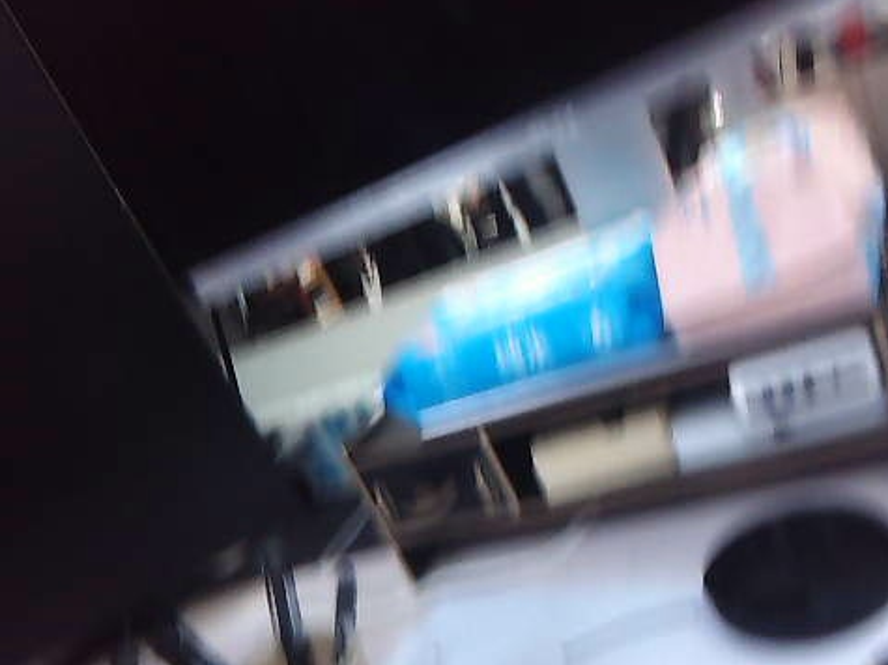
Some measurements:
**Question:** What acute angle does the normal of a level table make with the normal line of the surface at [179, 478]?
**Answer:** 87 deg.

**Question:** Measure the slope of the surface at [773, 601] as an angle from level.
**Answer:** 16 deg.

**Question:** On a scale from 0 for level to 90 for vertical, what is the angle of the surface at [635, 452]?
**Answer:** 90 deg.

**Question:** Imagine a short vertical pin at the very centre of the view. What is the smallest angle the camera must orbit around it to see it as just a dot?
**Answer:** 78 deg.

